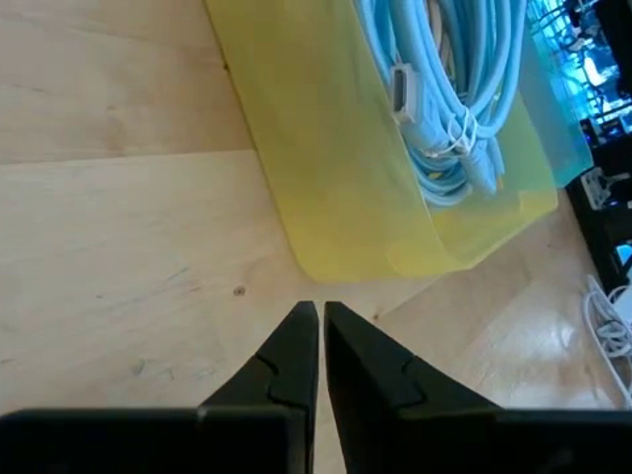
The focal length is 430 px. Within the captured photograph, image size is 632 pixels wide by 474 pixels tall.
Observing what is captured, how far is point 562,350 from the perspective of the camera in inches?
15.71

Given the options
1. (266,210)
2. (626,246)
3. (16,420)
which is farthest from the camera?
(626,246)

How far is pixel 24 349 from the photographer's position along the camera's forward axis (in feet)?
0.315

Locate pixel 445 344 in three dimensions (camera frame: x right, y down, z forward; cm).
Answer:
(7.3, 6.1, 24.8)

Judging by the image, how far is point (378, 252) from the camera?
0.155m

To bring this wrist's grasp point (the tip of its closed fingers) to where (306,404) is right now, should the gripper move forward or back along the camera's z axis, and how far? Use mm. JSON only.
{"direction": "back", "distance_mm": 51}

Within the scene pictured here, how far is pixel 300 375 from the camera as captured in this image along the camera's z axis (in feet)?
0.220

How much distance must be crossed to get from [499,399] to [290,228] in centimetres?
19.8

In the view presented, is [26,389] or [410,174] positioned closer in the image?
[26,389]

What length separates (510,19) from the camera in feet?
0.752

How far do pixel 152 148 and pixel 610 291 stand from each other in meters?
0.636

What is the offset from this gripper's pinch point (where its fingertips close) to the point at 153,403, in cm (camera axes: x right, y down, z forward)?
(-4.6, 2.7, 0.6)

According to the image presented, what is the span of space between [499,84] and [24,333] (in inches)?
9.08

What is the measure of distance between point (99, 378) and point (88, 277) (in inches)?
1.08

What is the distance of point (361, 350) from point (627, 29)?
95.9 centimetres

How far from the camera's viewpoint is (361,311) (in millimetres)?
198

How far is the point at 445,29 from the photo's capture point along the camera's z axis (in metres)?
0.229

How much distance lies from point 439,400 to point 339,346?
0.029 metres

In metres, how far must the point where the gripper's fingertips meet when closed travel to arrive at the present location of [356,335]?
0.026

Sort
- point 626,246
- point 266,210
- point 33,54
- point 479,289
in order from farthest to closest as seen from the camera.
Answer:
point 626,246, point 479,289, point 266,210, point 33,54

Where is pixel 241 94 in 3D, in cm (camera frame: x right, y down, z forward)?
(-3.1, -5.9, 17.4)

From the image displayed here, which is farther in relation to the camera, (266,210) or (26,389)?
(266,210)

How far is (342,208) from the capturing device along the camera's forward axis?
0.513 ft

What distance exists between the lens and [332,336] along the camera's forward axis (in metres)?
0.092

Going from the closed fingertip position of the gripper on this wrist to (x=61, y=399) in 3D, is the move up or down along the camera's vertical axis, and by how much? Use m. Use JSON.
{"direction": "down", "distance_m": 0.020}

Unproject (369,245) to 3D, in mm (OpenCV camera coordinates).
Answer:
(19, 3, 155)

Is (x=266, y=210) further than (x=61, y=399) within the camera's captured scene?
Yes
